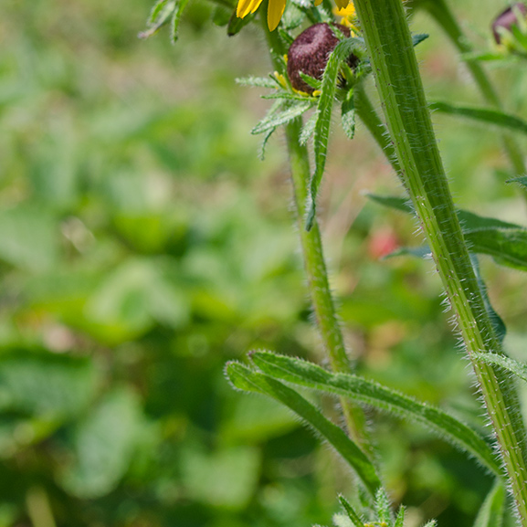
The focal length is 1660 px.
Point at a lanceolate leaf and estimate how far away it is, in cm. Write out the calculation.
Position in the image: (360, 395)
Edge pixels: (228, 363), (497, 458)
Apparent span = sqrt((497 - 228)**2 + (458 - 363)**2) = 285 px
True span ~ 4.7 cm
Distance from the camera = focal length * true span / apparent span = 1660 * 4.7 / 285 = 27.4 cm
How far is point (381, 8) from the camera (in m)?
0.241
